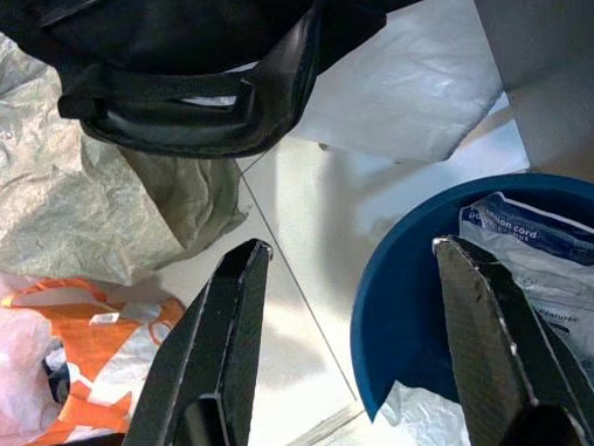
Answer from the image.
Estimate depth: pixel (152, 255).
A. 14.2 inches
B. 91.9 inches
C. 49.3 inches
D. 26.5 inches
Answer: D
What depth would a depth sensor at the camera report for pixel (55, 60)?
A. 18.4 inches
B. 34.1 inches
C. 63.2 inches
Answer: A
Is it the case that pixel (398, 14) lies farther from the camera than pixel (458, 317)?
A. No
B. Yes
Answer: B
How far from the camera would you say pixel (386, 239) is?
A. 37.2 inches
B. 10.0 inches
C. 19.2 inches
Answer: C
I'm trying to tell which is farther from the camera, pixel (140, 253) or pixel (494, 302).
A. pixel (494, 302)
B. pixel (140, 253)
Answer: B
